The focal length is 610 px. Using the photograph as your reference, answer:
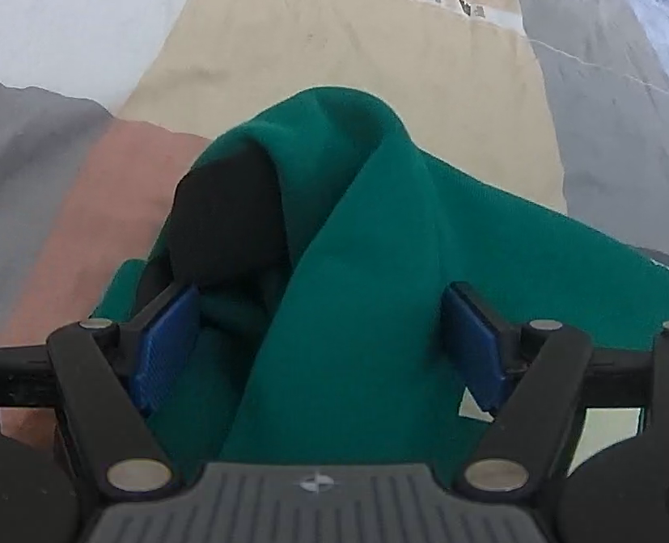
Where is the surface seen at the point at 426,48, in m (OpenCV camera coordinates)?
(0.062, -0.146, 0.380)

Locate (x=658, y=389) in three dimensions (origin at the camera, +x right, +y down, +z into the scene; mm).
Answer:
(48, 20, 81)

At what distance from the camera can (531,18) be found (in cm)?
46.1

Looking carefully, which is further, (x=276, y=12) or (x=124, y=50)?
(x=276, y=12)

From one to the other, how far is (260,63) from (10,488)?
0.299 metres

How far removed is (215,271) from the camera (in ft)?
0.490

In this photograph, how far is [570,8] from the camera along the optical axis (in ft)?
1.623

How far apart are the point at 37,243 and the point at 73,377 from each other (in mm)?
156

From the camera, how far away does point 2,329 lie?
0.196 meters

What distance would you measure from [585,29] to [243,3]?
31.8 cm

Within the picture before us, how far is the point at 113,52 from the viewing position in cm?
28.9

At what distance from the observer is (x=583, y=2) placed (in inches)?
20.19

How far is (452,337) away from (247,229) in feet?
0.183

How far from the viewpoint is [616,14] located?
20.81 inches

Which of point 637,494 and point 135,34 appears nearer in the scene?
point 637,494

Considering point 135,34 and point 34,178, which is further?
point 135,34

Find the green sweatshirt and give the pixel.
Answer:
[368,230]

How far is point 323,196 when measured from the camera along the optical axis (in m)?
0.149
